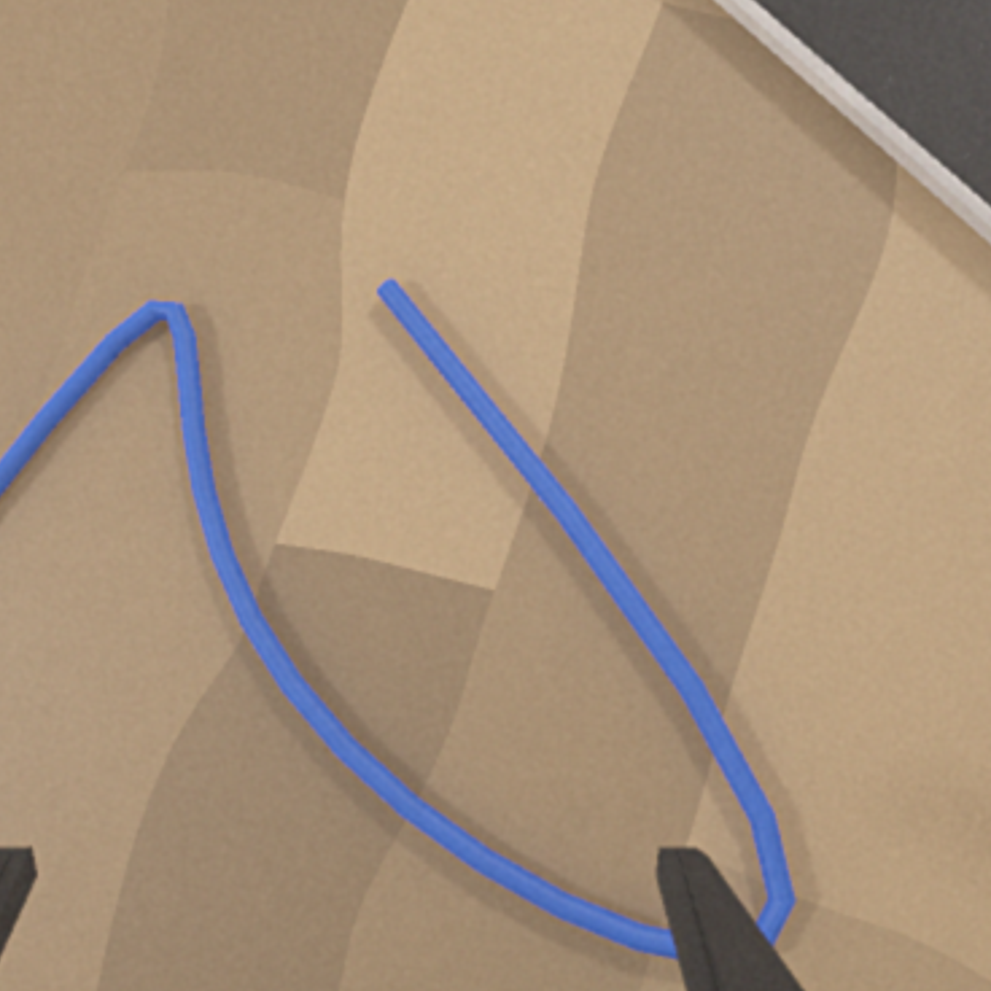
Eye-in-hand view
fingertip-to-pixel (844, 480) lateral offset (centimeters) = right: 9.4
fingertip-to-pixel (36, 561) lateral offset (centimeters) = left: 7.9
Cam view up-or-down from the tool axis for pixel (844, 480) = up
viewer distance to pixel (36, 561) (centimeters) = 24.6
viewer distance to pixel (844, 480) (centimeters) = 21.6
